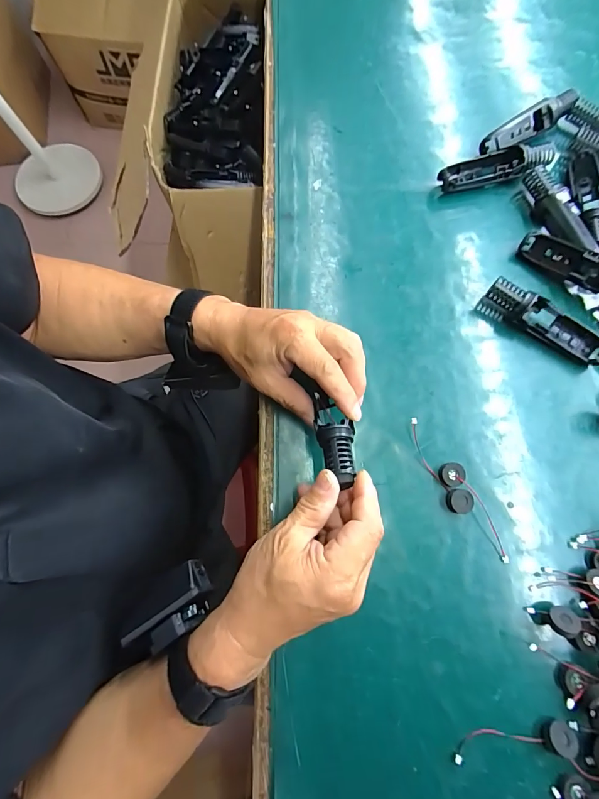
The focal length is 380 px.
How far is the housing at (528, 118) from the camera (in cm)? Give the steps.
Opposite edges: (478, 153), (578, 95)
Physical span: about 13.0 cm
Span in the image = sqrt((578 - 478)^2 + (153 - 95)^2) = 116 px
Distance from the camera = focal length * physical span / span in the image = 380 * 13.0 / 116 = 42.6 cm
